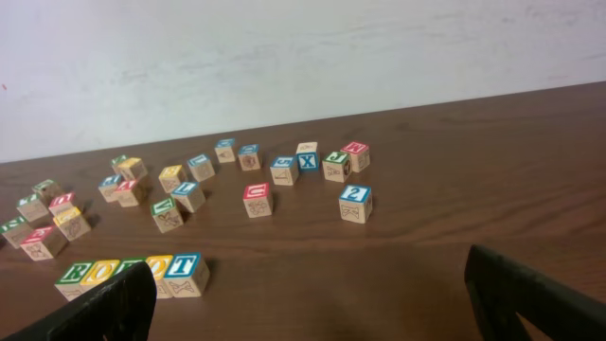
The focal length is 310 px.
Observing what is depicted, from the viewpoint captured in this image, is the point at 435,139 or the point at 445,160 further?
the point at 435,139

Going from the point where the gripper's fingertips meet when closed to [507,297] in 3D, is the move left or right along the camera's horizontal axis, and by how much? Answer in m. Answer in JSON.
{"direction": "right", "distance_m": 0.050}

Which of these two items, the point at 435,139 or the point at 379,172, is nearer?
the point at 379,172

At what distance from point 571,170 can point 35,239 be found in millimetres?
659

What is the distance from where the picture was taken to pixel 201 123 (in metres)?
0.645

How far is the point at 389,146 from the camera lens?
18.92 inches

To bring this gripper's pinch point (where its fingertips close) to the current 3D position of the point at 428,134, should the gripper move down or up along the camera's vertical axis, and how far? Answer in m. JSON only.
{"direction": "up", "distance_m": 0.092}

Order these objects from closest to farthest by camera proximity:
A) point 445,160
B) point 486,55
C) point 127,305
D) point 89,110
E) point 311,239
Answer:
point 127,305, point 311,239, point 445,160, point 486,55, point 89,110

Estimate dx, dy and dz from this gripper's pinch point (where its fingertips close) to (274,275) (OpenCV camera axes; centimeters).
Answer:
(-2.6, 7.1, 21.3)

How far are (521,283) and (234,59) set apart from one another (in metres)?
0.578

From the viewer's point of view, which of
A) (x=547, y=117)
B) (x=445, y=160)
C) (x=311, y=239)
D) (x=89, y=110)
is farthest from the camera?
(x=89, y=110)

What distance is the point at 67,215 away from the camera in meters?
0.417

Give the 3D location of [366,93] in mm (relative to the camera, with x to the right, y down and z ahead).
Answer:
(128, -145, 586)

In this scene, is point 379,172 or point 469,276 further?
point 379,172

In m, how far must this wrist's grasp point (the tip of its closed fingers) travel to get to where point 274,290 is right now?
0.215

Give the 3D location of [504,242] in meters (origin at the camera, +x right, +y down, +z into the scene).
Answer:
(0.196, 0.070, 0.292)

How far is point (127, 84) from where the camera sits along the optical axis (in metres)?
0.612

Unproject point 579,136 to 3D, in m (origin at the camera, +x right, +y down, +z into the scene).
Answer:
(0.380, -0.044, 0.414)

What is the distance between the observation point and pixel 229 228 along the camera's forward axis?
1.247 feet

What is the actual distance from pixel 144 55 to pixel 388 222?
536 mm

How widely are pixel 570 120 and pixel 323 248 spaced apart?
1.404 feet

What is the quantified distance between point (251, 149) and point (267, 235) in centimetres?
17.6

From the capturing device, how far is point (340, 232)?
0.342 meters

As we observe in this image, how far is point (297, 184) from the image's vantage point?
1.435ft

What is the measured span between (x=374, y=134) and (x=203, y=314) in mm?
380

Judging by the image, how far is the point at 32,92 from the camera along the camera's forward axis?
2.089 ft

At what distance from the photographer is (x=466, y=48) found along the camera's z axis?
533mm
